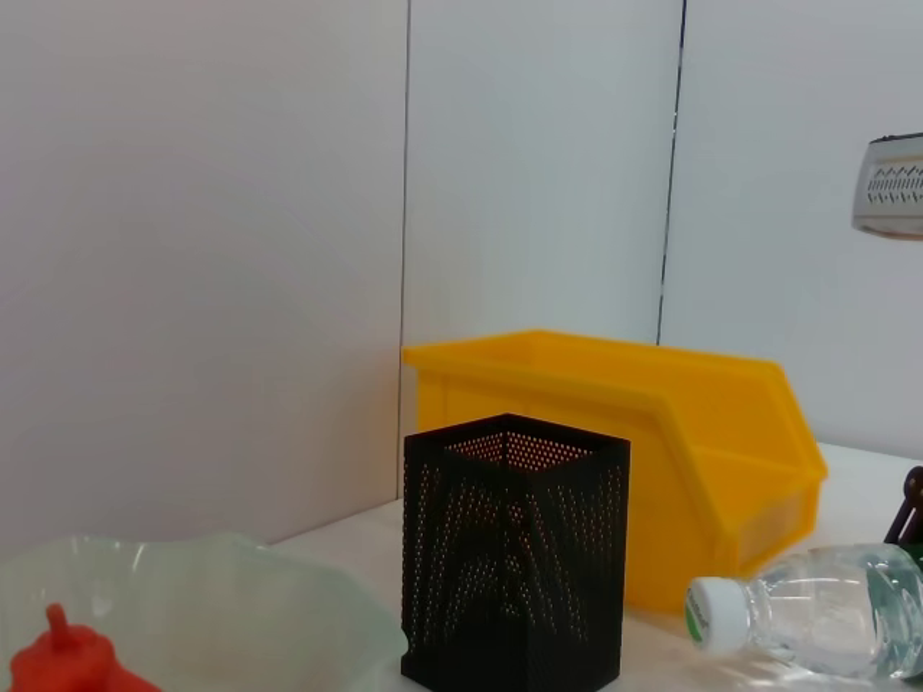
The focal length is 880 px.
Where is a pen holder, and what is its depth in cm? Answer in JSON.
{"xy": [515, 570], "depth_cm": 33.9}
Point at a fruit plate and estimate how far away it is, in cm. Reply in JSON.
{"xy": [261, 591], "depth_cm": 37.9}
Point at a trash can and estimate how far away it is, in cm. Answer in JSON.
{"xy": [635, 418], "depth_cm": 44.0}
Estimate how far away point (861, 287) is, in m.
0.79
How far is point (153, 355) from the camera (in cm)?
45.4
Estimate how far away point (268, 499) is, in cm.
52.8
